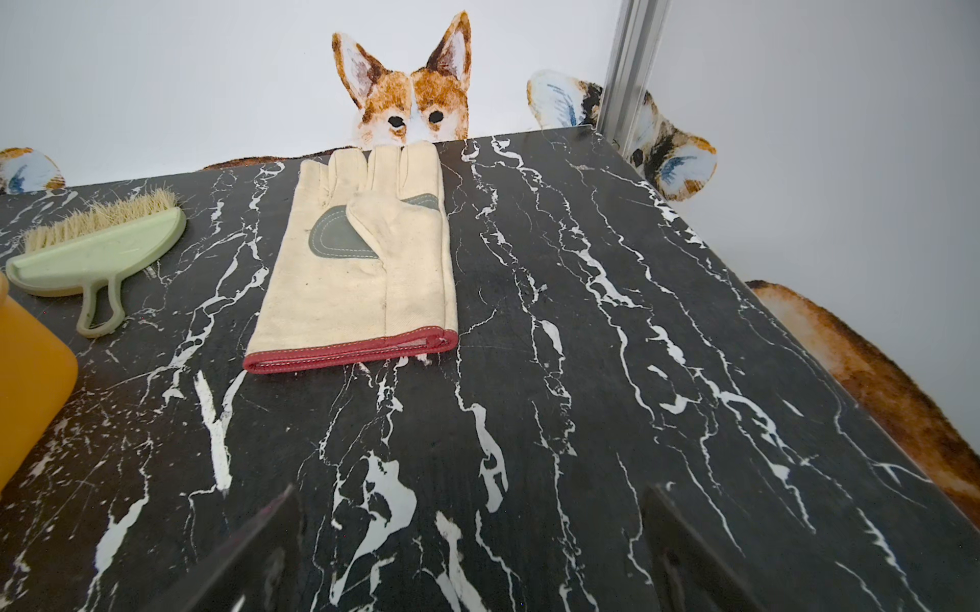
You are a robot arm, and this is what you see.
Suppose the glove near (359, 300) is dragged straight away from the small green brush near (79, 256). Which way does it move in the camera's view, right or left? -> Right
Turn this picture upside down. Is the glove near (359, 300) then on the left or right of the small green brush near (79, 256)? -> Left
